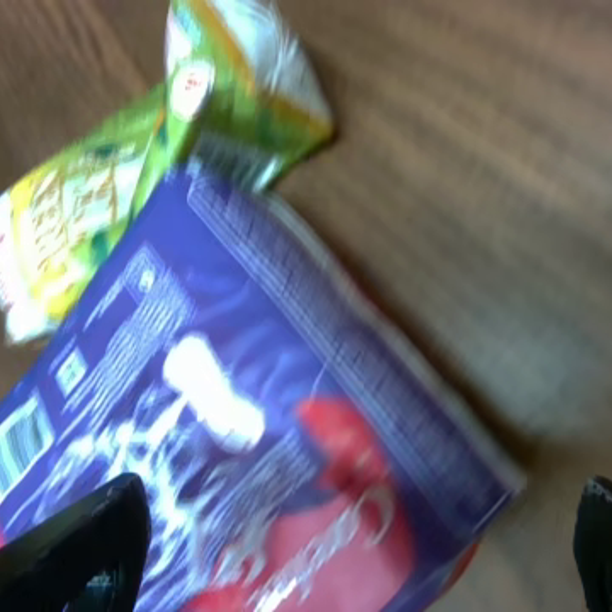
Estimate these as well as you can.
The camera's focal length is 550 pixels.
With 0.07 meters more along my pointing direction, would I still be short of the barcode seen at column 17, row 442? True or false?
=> False.
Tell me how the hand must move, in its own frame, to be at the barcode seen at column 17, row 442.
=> Left 0.094 meters, down 0.027 meters and forward 0.049 meters.
